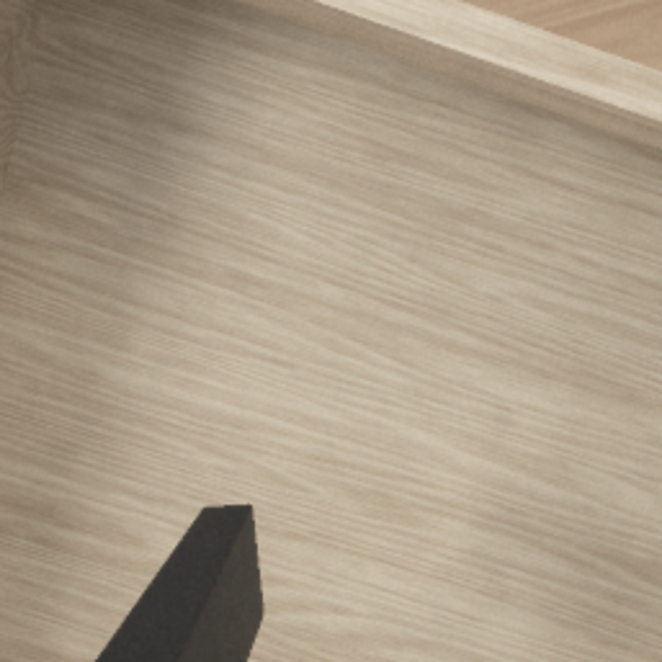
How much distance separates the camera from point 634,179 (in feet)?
0.49

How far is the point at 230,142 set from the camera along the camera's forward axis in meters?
0.17

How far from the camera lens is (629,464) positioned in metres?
0.17

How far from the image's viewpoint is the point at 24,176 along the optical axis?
178 mm

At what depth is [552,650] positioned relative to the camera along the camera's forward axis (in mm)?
190

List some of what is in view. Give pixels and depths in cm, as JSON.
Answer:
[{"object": "bin", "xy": [400, 403], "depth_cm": 17.7}]
